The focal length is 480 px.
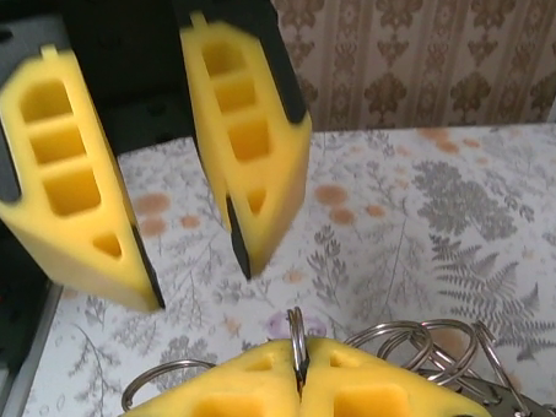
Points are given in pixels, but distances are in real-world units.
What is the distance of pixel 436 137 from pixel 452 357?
368 mm

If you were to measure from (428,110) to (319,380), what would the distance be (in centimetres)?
75.1

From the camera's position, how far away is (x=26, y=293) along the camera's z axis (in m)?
0.423

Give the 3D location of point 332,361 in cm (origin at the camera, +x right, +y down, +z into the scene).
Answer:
(0.9, 2.6, 8.2)

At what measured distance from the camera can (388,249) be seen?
488mm

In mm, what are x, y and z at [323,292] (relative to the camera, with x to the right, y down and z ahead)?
(42, 76, 442)

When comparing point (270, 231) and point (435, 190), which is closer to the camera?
point (270, 231)

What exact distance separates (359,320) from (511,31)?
21.07 inches

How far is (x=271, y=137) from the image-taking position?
11.9 cm

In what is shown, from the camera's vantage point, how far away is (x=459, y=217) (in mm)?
528

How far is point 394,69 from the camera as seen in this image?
27.98 inches

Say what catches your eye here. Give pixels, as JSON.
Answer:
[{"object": "small wire ring", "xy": [296, 332]}]

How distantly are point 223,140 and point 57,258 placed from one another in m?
0.046

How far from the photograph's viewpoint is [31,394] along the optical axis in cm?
36.3

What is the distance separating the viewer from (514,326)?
16.27 inches

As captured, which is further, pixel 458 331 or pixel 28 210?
pixel 458 331

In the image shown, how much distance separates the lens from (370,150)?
0.637m

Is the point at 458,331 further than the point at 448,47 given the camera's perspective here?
No
